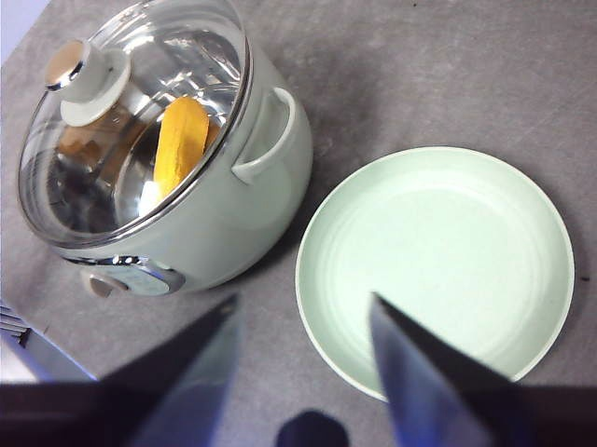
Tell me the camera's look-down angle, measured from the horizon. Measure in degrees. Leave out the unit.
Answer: 55
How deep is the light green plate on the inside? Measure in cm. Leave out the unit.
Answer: 2.3
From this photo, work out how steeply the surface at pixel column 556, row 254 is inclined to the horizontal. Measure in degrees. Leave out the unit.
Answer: 52
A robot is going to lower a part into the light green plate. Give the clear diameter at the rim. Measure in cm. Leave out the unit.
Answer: 18.8
